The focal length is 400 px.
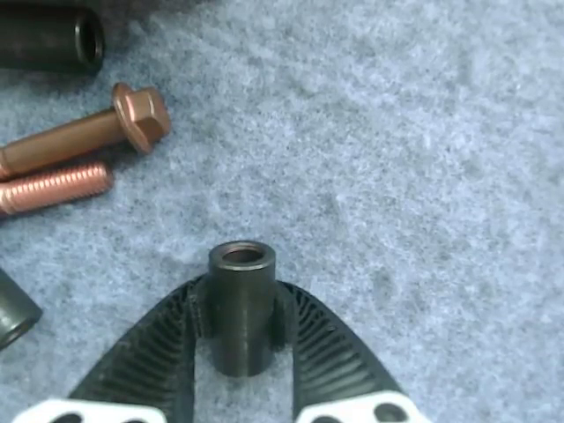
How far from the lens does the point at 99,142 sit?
0.398 ft

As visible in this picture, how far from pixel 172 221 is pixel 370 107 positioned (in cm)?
7.6

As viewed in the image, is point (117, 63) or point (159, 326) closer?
point (159, 326)

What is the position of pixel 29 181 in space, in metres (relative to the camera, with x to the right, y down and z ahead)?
(-0.077, -0.006, 0.124)

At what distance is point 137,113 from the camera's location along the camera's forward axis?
0.115m

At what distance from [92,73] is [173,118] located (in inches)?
1.07

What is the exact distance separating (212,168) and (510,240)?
0.332ft

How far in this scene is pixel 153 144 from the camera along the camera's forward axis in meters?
0.132

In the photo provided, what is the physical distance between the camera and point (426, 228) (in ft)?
0.437

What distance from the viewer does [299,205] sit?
13.3cm

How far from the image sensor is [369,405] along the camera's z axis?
77 millimetres

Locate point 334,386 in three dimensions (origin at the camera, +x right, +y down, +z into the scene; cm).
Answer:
(1.1, 3.8, 8.2)

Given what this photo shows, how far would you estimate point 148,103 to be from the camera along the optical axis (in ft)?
0.379

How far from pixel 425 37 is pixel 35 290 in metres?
0.152

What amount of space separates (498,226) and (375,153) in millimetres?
47

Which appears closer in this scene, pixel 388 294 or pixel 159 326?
pixel 159 326

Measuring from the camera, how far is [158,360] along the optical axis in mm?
88

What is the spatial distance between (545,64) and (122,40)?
0.465 feet

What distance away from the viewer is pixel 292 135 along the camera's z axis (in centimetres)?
13.3

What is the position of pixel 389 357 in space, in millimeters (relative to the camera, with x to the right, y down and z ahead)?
(37, 51, 133)
